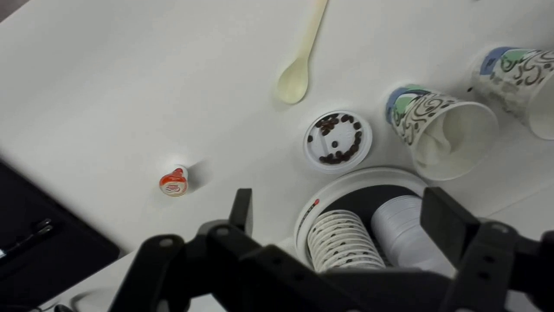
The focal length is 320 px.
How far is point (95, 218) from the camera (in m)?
0.44
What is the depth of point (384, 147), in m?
0.44
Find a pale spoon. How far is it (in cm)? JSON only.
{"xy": [294, 82], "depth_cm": 36.9}
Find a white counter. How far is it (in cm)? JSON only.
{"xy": [207, 108], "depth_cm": 38.0}
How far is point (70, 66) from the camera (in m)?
0.34
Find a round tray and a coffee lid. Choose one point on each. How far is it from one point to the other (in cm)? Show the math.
Round tray: pixel (380, 177), depth ≈ 43.6 cm
Coffee lid: pixel (343, 137), depth ≈ 42.3 cm
Offset across the image ≈ 7.6 cm
Depth offset = 43.6 − 42.3 = 1.3 cm
Total distance = √(offset across the image² + depth offset²) = √(7.6² + 1.3²) = 7.7 cm
